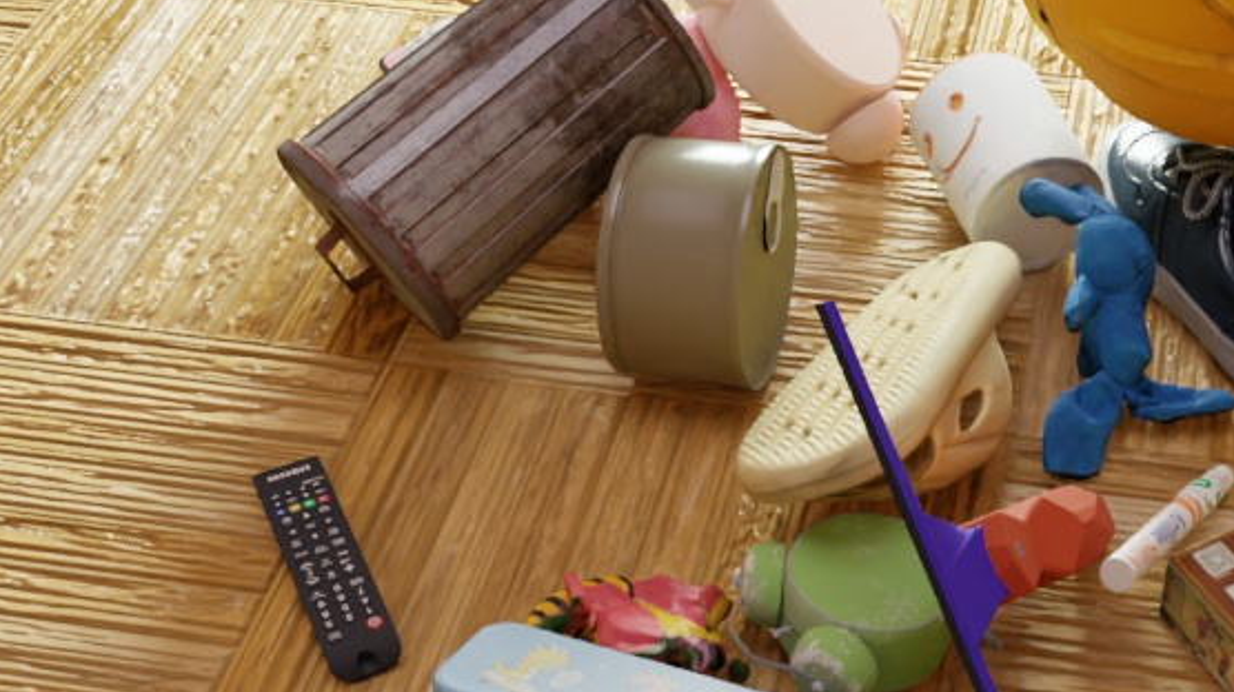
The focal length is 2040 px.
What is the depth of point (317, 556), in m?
0.955
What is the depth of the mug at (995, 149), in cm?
115.1
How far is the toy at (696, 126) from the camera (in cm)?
119.2
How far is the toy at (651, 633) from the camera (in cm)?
91.4
